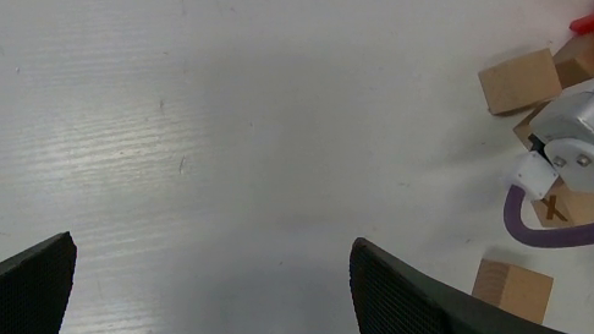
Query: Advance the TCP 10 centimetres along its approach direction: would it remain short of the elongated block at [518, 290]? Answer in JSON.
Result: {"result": false}
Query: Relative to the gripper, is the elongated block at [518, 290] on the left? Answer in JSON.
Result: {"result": false}
